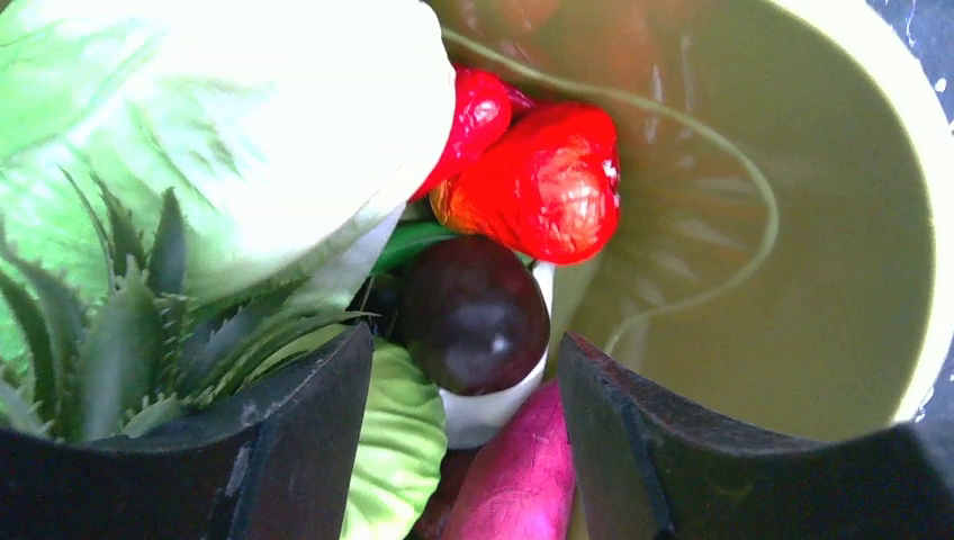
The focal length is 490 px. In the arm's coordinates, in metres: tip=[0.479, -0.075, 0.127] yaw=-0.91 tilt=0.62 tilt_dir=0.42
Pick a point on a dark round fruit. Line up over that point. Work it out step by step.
Dark round fruit: at (475, 317)
Going straight down, the gripper lands at: (450, 305)
Offset right in the picture ≈ 0.008 m
Offset up in the picture ≈ -0.004 m
Picture right, in the arm's axes = (cos(yaw), sin(yaw)) = (cos(-0.91), sin(-0.91)) = (0.614, -0.790)
Picture up, in the arm's axes = (-sin(yaw), cos(yaw)) = (0.790, 0.614)
Move = offset right · picture right + offset up · picture up = 0.008 · (0.614, -0.790) + (-0.004) · (0.790, 0.614) = (0.002, -0.009) m
Target = tip + move = (0.479, -0.075) + (0.002, -0.009) = (0.481, -0.084) m
Length of the move = √(0.002² + (-0.009)²) = 0.009 m
Lined up to begin with (within 0.02 m)? 0.009 < 0.02, so yes
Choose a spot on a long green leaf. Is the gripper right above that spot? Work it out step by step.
Long green leaf: at (120, 354)
Going straight down, the gripper lands at: (450, 305)
Offset right in the picture ≈ -0.077 m
Offset up in the picture ≈ 0.015 m, after correcting for the viewing angle (in raw pixels, the point is below the landing spot)
Picture right, in the arm's axes = (cos(yaw), sin(yaw)) = (cos(-0.91), sin(-0.91)) = (0.614, -0.790)
Picture up, in the arm's axes = (-sin(yaw), cos(yaw)) = (0.790, 0.614)
Move = offset right · picture right + offset up · picture up = -0.077 · (0.614, -0.790) + 0.015 · (0.790, 0.614) = (-0.035, 0.070) m
Target = tip + move = (0.479, -0.075) + (-0.035, 0.070) = (0.444, -0.005) m
Length of the move = √((-0.035)² + 0.070²) = 0.078 m
Lined up (within 0.02 m)? 0.078 ≥ 0.02, so no
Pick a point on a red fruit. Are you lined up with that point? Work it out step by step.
Red fruit: at (534, 196)
Going straight down, the gripper lands at: (450, 305)
Offset right in the picture ≈ 0.029 m
Offset up in the picture ≈ 0.039 m
Picture right, in the arm's axes = (cos(yaw), sin(yaw)) = (cos(-0.91), sin(-0.91)) = (0.614, -0.790)
Picture up, in the arm's axes = (-sin(yaw), cos(yaw)) = (0.790, 0.614)
Move = offset right · picture right + offset up · picture up = 0.029 · (0.614, -0.790) + 0.039 · (0.790, 0.614) = (0.049, 0.001) m
Target = tip + move = (0.479, -0.075) + (0.049, 0.001) = (0.528, -0.074) m
Length of the move = √(0.049² + 0.001²) = 0.049 m
Lined up (within 0.02 m)? 0.049 ≥ 0.02, so no
